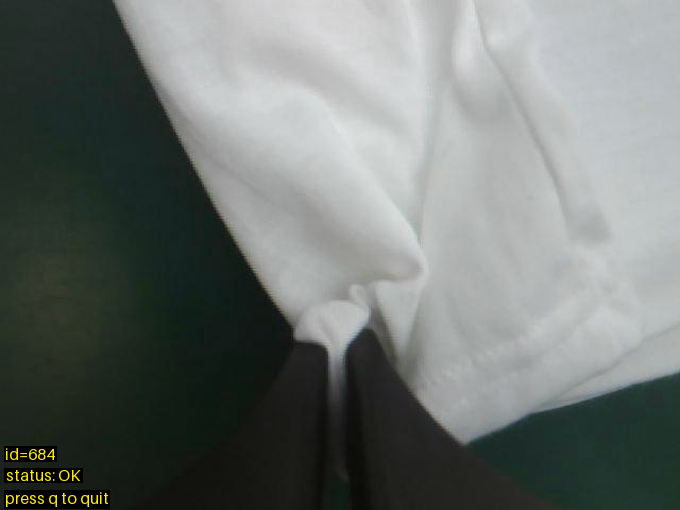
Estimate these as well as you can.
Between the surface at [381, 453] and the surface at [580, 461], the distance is 11 centimeters.
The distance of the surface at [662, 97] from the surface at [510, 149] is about 5 centimeters.
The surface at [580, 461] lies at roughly 15 centimeters from the camera.
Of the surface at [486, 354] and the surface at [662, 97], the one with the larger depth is the surface at [662, 97].
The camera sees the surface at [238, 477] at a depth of 6 centimeters.
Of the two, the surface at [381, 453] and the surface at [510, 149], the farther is the surface at [510, 149].
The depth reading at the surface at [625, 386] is 15 centimeters.
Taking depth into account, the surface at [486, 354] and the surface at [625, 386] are 5 centimeters apart.
